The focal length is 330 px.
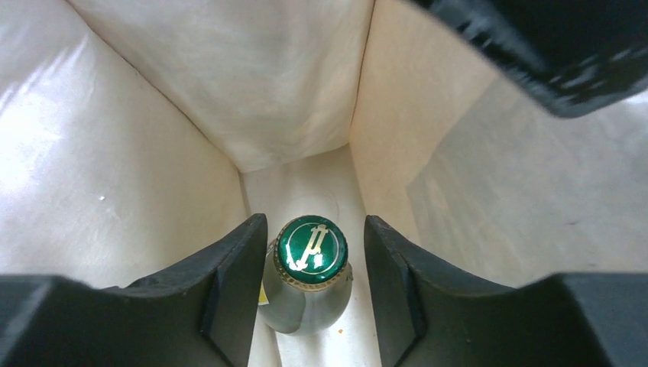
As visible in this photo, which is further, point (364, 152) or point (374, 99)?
point (364, 152)

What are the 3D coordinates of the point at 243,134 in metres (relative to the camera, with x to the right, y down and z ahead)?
(-0.059, -0.037, 0.251)

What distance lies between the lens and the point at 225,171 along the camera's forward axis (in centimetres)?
28.5

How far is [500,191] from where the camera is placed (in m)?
0.137

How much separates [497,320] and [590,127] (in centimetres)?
8.2

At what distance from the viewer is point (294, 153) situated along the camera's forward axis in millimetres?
328

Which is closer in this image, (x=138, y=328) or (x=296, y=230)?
(x=138, y=328)

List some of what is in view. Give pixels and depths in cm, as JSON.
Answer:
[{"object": "bottle", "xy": [311, 253], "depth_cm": 11.5}]

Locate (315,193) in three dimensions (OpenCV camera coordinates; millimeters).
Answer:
(-6, 10, 327)

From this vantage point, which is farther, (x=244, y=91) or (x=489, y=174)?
(x=244, y=91)

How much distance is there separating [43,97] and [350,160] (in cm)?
26.2

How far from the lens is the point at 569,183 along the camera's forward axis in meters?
0.106

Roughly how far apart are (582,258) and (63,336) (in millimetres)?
135

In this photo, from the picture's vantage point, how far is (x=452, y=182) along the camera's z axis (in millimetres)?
171

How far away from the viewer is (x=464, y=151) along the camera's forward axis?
0.507ft

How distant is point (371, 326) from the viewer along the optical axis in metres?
0.286

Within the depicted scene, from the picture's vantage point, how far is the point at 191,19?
0.464 ft

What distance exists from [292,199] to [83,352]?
0.934ft
